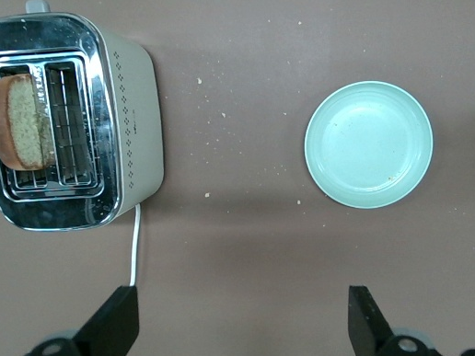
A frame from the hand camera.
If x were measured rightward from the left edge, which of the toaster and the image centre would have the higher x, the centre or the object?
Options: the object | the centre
the centre

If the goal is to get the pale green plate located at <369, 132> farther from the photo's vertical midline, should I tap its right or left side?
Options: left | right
left

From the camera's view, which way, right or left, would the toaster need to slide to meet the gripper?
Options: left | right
right

